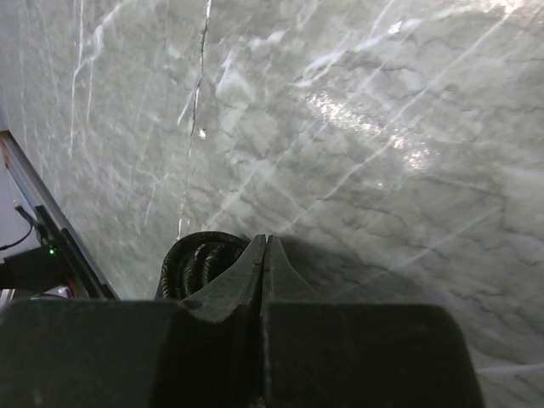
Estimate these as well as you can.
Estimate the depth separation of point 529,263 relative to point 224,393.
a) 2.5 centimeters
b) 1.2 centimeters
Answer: a
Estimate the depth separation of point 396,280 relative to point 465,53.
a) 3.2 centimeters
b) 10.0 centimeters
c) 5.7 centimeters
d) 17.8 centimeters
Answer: a
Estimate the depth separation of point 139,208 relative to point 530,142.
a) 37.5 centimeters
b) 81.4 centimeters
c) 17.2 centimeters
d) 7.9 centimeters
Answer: c
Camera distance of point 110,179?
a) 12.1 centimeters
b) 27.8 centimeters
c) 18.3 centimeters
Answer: b
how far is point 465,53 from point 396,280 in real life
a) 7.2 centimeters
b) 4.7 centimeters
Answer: a
